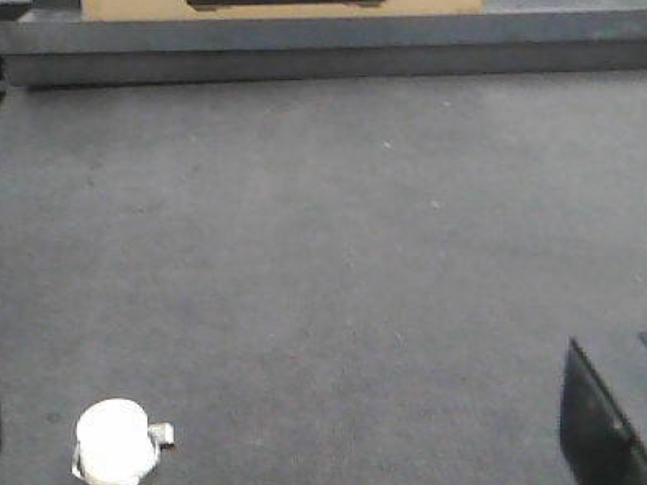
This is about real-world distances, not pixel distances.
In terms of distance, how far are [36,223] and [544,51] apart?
0.610 meters

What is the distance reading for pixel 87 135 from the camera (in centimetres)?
80.4

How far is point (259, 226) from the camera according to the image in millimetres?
678

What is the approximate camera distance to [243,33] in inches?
34.37

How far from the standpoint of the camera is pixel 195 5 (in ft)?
2.845

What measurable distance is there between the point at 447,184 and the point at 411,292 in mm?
164

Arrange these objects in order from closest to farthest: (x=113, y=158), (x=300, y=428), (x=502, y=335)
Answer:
(x=300, y=428)
(x=502, y=335)
(x=113, y=158)

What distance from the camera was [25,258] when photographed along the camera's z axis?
63.6cm

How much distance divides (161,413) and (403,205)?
29.8 cm

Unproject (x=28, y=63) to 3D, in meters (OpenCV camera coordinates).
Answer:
(-0.325, -0.197, 0.860)

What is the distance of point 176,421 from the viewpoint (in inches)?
19.90

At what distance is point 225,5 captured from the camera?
2.864 feet

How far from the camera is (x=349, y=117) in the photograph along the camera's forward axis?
0.849 m

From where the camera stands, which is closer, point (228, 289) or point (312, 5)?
point (228, 289)

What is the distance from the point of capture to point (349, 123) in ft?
2.751

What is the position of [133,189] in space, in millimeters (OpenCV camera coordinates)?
(-172, -48, 722)

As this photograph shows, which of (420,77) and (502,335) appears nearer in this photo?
(502,335)

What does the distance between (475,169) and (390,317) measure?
0.236 m

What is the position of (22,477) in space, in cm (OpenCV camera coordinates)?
(-17.2, 13.3, 47.0)

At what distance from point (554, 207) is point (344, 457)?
0.336 metres

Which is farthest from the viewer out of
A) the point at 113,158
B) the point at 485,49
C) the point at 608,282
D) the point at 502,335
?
the point at 485,49

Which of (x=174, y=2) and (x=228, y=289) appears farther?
(x=174, y=2)

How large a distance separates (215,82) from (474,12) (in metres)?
0.311
